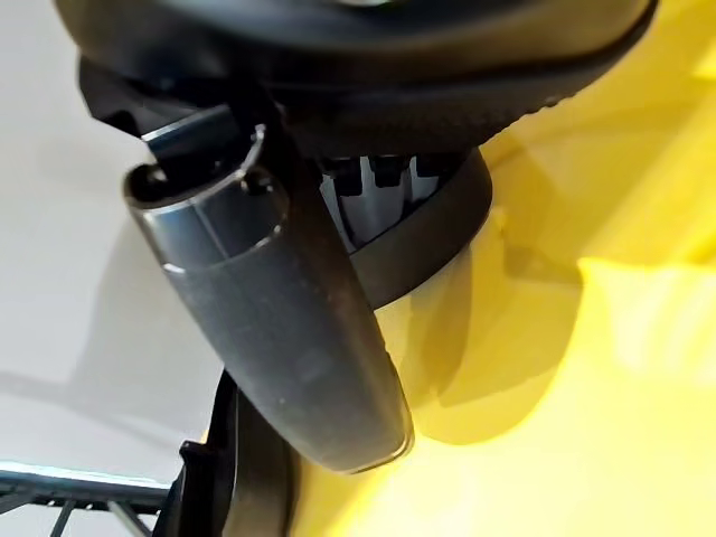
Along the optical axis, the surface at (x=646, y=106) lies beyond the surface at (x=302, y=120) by 49 millimeters.
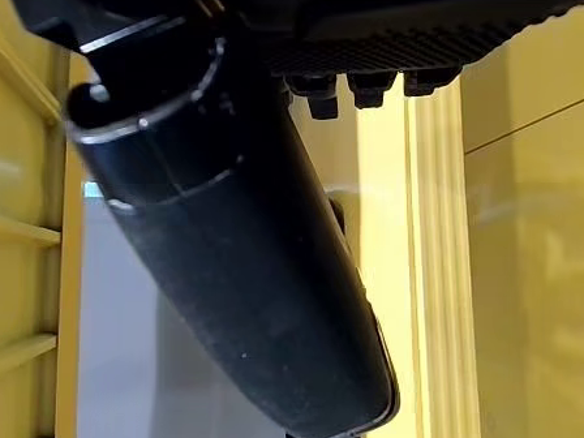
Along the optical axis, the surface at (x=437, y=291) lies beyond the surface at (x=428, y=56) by 227 millimeters.
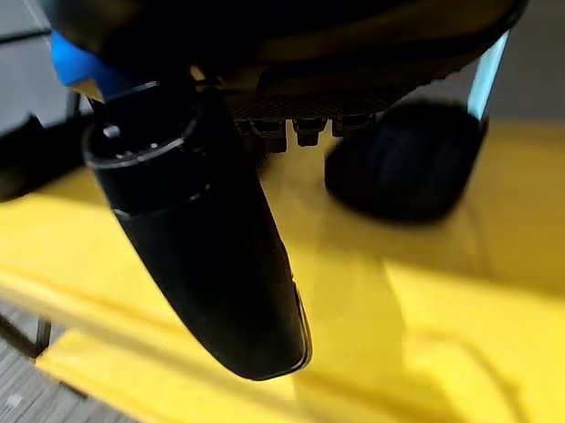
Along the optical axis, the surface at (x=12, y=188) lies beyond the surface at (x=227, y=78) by 308 millimeters.
